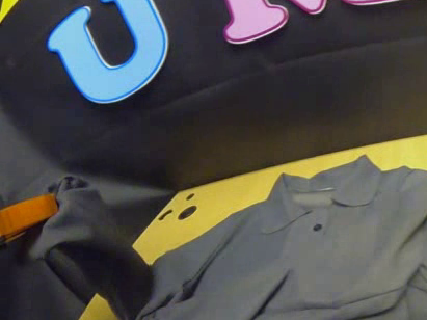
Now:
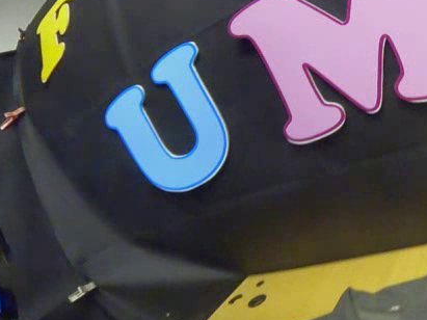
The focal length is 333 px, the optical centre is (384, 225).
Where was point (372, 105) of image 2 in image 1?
[315, 7]
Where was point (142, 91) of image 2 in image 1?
[89, 11]
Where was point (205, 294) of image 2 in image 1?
[135, 213]
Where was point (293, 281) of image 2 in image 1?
[224, 189]
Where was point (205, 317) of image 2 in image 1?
[135, 237]
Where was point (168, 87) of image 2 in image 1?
[115, 4]
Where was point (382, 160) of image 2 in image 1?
[319, 61]
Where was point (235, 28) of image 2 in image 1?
out of view
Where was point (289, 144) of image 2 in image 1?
[227, 45]
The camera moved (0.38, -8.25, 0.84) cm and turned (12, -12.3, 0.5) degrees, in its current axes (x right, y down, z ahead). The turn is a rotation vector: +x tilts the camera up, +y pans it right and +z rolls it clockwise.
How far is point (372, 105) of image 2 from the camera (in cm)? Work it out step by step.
Match in image 1: (315, 7)
Lens distortion: too large to triangulate
Depth by eye: about 50.5 cm
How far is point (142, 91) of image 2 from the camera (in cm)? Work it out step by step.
Match in image 1: (89, 11)
Lens distortion: too large to triangulate
Depth by eye: about 49.8 cm
